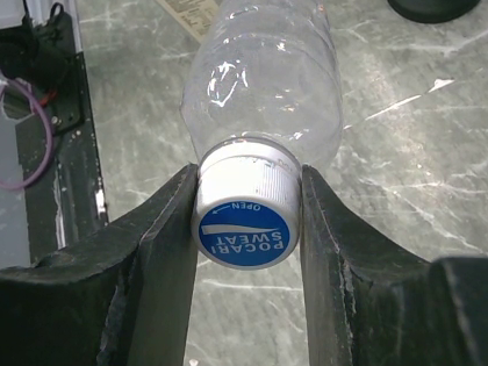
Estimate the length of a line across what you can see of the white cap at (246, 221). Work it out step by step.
Real size ≈ 3.6 cm
Opposite edges: (246, 140), (246, 268)
Size in the image = 268 − 140 = 128 px
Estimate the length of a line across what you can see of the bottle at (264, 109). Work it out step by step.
Real size ≈ 5.6 cm
Opposite edges: (184, 117), (340, 103)
Size in the image = √((340 − 184)² + (117 − 103)²) = 157 px
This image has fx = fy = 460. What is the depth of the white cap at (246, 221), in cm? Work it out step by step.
Distance from the camera = focal length × real size / size in the image = 460 × 3.6 / 128 = 12.9 cm
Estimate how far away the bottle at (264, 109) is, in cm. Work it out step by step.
Distance from the camera = focal length × real size / size in the image = 460 × 5.6 / 157 = 16.4 cm
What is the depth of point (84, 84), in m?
0.648
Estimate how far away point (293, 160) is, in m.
0.136
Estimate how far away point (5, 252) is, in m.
0.594
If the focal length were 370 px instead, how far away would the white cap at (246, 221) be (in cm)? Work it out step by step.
Distance from the camera = focal length × real size / size in the image = 370 × 3.6 / 128 = 10.4 cm
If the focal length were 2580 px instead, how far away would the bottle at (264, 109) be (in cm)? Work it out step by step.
Distance from the camera = focal length × real size / size in the image = 2580 × 5.6 / 157 = 92.0 cm
